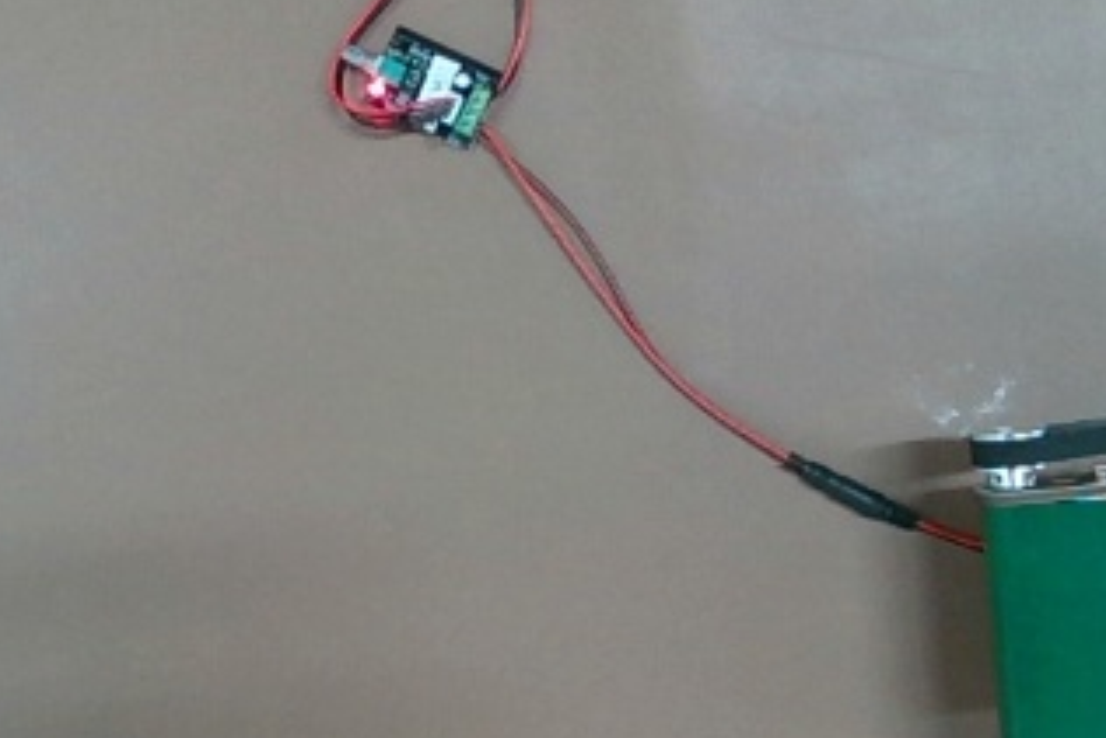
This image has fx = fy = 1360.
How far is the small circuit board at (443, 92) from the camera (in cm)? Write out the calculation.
Actual span ≈ 4.8 cm
Edges: (380, 63), (485, 112)
Span in the image = √((485 - 380)² + (112 - 63)²) = 116 px
Distance from the camera = focal length × actual span / span in the image = 1360 × 4.8 / 116 = 56.3 cm
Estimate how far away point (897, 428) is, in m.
0.57
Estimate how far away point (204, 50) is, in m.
0.58
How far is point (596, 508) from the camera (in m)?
0.58
